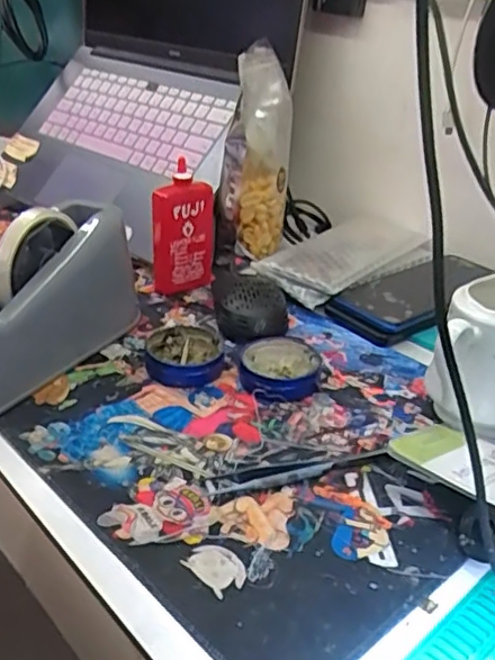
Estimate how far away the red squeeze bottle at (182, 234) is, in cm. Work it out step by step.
Edges: (182, 156), (182, 293)
Real size ≈ 12.9 cm
Apparent size = 293 − 156 = 137 px
Focal length ≈ 660 px
Distance = focal length × real size ÷ apparent size = 660 × 12.9 ÷ 137 = 62.1 cm
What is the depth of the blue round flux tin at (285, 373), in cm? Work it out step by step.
Edges: (238, 369), (322, 369)
Real size ≈ 6.5 cm
Apparent size = 322 − 238 = 84 px
Distance = focal length × real size ÷ apparent size = 660 × 6.5 ÷ 84 = 51.1 cm
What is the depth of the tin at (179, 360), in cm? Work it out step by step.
Edges: (144, 356), (224, 356)
Real size ≈ 6.3 cm
Apparent size = 224 − 144 = 80 px
Distance = focal length × real size ÷ apparent size = 660 × 6.3 ÷ 80 = 52.0 cm
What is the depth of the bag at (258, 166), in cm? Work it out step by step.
Edges: (264, 41), (246, 259)
Real size ≈ 21.7 cm
Apparent size = √((264 − 246)² + (259 − 41)²) = 219 px
Distance = focal length × real size ÷ apparent size = 660 × 21.7 ÷ 219 = 65.4 cm
